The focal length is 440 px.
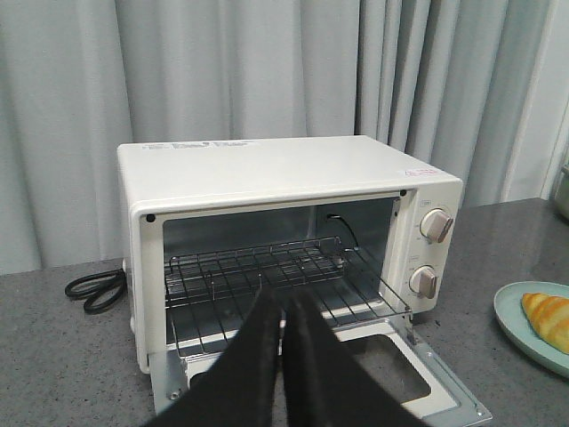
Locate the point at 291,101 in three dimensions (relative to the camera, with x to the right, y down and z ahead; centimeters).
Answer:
(1.0, -15.0, 70.0)

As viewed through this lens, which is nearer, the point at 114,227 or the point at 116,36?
the point at 116,36

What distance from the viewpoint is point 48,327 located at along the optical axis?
0.520 meters

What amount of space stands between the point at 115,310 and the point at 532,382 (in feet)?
1.636

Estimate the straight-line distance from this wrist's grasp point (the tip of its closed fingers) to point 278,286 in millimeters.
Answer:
461

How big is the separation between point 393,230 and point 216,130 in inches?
13.11

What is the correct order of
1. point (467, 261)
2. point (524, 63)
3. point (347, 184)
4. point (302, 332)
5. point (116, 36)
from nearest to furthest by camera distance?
point (302, 332)
point (347, 184)
point (116, 36)
point (467, 261)
point (524, 63)

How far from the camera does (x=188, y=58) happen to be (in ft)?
2.042

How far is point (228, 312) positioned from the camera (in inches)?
19.74

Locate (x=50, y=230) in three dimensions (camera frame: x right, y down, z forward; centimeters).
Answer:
(-33.9, 5.1, 63.8)

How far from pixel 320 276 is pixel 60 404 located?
12.93 inches

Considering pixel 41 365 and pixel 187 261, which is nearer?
pixel 41 365

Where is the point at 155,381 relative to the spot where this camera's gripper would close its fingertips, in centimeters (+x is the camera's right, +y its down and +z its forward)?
(-11.9, 13.7, 28.9)

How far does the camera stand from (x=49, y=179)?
61.3cm

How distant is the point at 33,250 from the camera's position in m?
0.631

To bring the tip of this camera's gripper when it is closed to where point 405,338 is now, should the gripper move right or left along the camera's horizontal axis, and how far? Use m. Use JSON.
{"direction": "right", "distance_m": 0.135}

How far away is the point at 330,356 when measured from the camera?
0.262 ft

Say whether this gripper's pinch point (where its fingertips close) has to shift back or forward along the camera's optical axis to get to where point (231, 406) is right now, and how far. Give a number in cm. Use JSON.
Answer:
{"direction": "back", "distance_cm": 5.2}

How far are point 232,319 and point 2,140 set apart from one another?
1.251 feet

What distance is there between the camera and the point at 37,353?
0.482 m

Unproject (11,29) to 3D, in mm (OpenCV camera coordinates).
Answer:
(-335, -203, 540)

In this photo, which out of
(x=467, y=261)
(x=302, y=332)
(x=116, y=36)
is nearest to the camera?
(x=302, y=332)

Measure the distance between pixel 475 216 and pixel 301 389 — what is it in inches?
36.58

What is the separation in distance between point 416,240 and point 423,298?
0.084 metres

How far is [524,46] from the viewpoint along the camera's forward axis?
88.4 centimetres

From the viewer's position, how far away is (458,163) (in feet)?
3.047

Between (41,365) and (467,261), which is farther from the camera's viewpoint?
(467,261)
